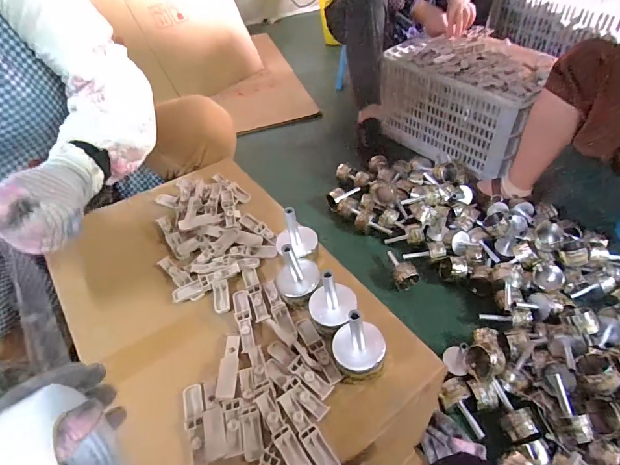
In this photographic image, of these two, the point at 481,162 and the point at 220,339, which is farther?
the point at 481,162

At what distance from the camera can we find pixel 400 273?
914 mm

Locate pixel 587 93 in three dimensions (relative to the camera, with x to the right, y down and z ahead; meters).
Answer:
(0.613, -0.305, 0.782)

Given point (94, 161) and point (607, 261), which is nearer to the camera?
point (94, 161)

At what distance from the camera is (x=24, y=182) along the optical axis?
44.0cm

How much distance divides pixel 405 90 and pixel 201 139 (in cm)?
79.5

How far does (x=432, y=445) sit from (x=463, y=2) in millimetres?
1234

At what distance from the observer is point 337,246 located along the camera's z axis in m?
1.02

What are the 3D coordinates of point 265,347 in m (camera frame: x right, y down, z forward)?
(-0.055, 0.149, 0.497)

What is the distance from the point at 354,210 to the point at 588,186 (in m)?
0.64

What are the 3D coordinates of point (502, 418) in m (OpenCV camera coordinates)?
(0.354, 0.342, 0.667)

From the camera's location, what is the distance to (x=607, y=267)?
86.4cm

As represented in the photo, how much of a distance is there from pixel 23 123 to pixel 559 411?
1.00 metres

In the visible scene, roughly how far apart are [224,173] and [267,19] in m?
2.07

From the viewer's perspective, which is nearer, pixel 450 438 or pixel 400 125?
pixel 450 438

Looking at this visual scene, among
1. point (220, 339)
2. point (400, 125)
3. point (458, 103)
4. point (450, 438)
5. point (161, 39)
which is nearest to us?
point (220, 339)

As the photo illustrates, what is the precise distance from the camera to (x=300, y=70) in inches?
95.11

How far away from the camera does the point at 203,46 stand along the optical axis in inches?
65.39

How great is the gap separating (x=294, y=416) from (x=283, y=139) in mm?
1153

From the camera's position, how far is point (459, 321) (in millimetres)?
870

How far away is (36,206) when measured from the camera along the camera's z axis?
0.43 metres

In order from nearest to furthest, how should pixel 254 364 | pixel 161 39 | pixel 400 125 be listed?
pixel 254 364 → pixel 400 125 → pixel 161 39

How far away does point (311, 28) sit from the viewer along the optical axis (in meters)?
2.22
